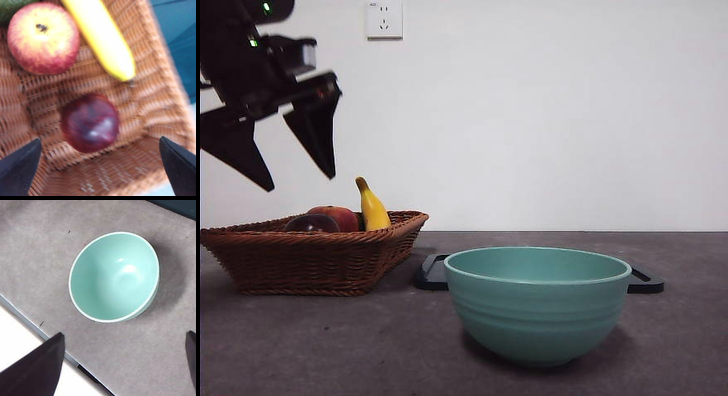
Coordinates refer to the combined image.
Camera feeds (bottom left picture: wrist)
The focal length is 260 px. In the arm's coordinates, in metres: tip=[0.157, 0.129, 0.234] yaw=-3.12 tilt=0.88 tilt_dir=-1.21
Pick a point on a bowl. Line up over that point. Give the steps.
Bowl: at (114, 276)
Where the gripper would land: (192, 378)
Gap right in the picture ≈ -0.095 m
Gap up in the picture ≈ 0.138 m
Picture right, in the arm's axes = (cos(yaw), sin(yaw)) = (cos(-3.12), sin(-3.12)) = (-1.000, -0.022)
Picture up, in the arm's axes = (-sin(yaw), cos(yaw)) = (0.022, -1.000)
Move = gap right × picture right + gap up × picture up = -0.095 × (-1.000, -0.022) + 0.138 × (0.022, -1.000) = (0.098, -0.136) m
Target = tip + move = (0.157, 0.129) + (0.098, -0.136) = (0.255, -0.007) m
Distance to move = √(0.098² + (-0.136)²) = 0.168 m
Lined up before moving (within 0.02 m)? 0.168 ≥ 0.02, so no
